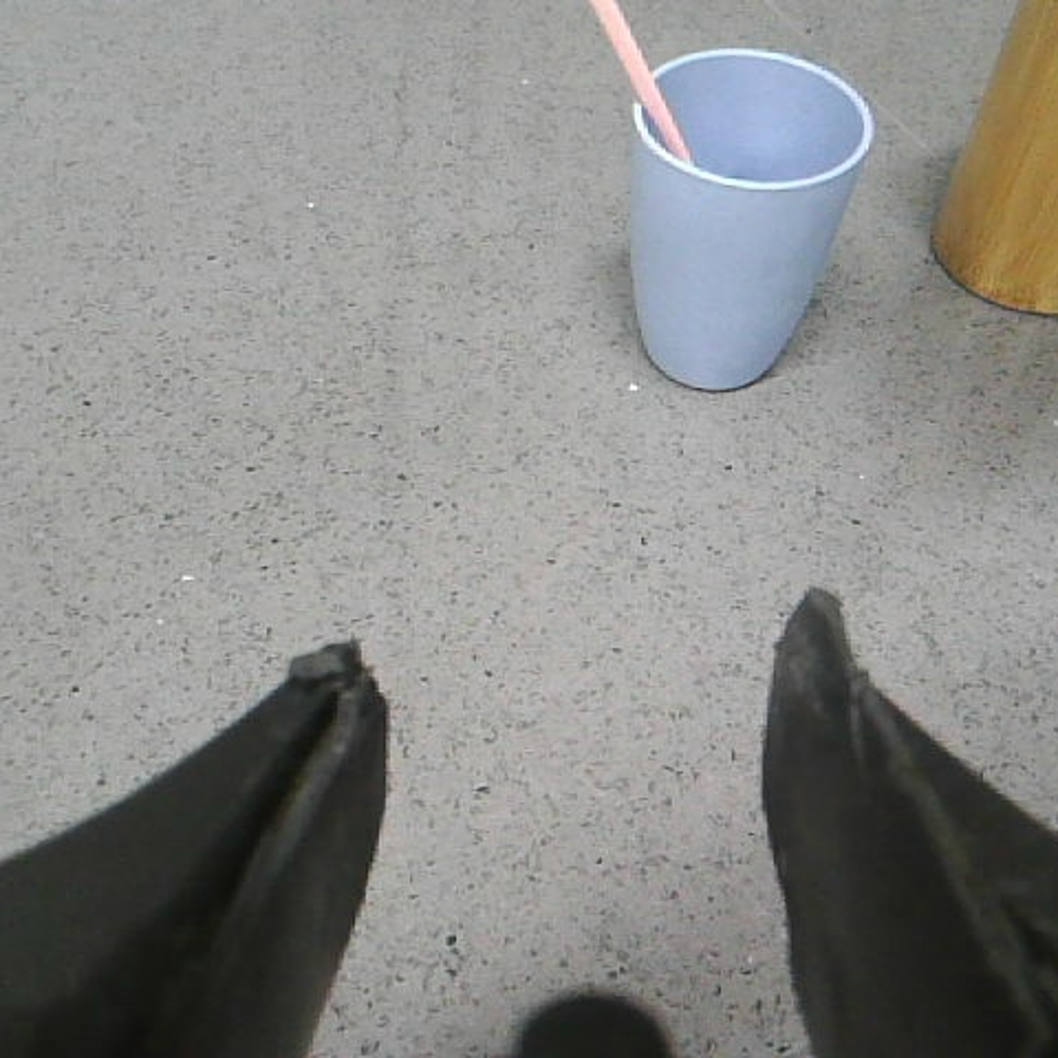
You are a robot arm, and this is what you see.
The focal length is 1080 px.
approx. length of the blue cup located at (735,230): 4.6 inches
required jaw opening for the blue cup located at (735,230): 2.8 inches
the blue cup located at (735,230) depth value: 13.6 inches
